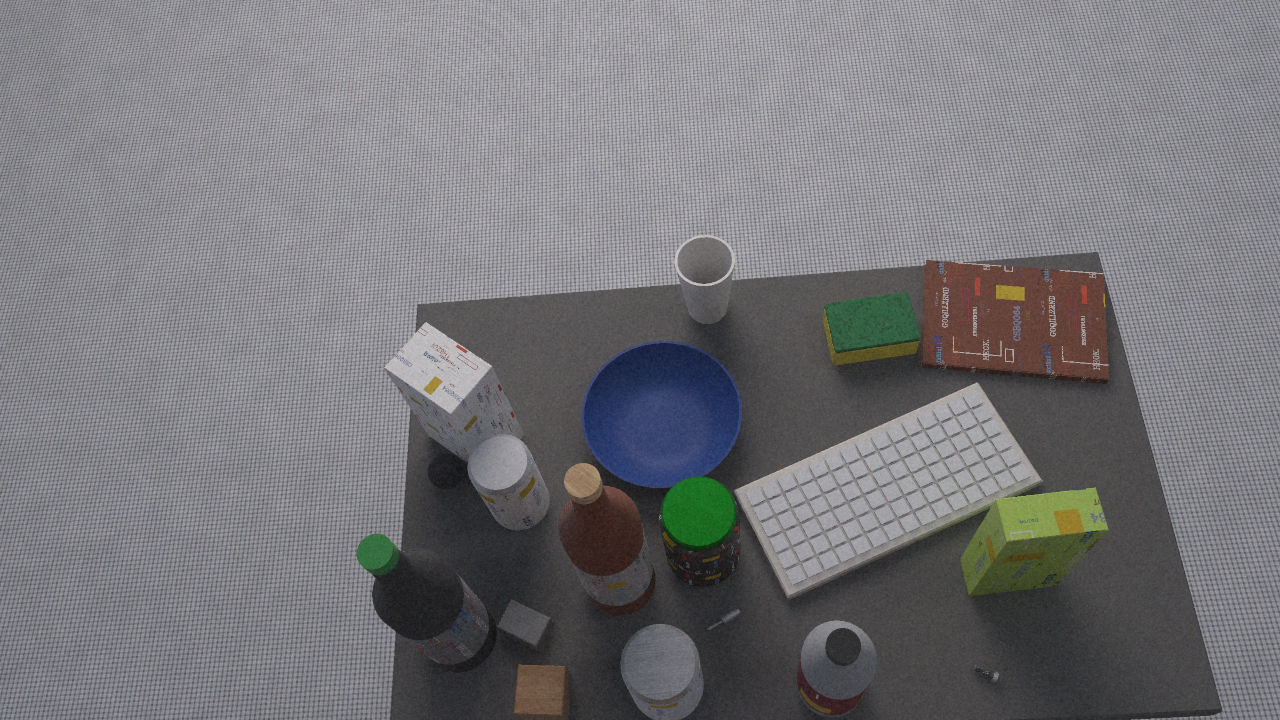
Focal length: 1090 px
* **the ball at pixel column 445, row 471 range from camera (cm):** 119.2
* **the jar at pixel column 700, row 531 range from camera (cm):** 103.7
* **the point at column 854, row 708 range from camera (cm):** 107.7
